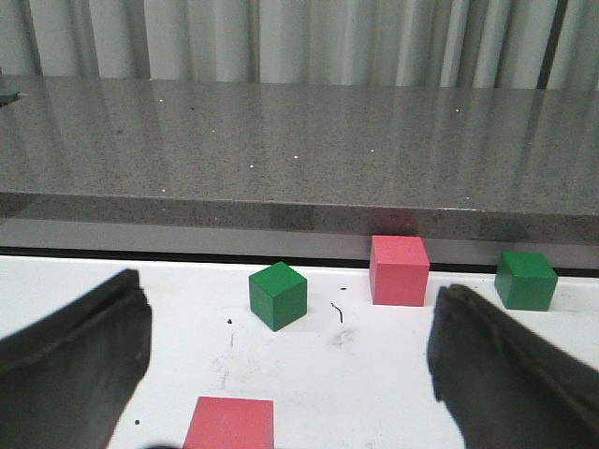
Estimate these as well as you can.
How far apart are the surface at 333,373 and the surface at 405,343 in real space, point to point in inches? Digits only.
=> 3.5
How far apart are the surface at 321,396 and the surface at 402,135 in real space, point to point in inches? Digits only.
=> 19.6
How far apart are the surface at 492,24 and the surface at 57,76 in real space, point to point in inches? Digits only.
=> 41.9
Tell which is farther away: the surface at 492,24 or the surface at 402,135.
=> surface at 492,24
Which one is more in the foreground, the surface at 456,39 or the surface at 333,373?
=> surface at 333,373
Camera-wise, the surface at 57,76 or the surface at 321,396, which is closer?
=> surface at 321,396
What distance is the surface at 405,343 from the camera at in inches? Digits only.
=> 19.3
